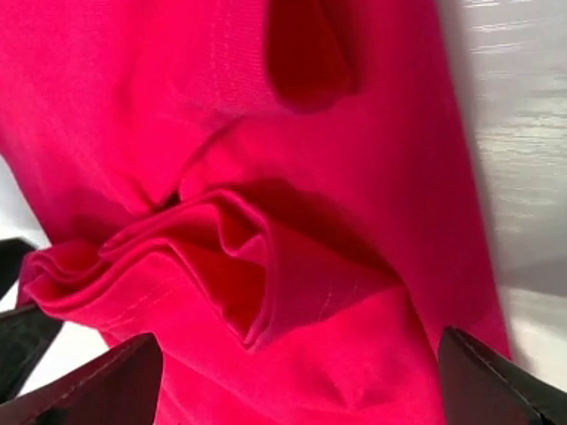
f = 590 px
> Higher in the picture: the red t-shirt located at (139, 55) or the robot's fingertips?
The red t-shirt located at (139, 55)
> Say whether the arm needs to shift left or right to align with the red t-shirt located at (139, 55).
Left
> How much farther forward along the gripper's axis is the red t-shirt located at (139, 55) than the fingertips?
0.066 m
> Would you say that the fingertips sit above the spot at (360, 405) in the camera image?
Yes
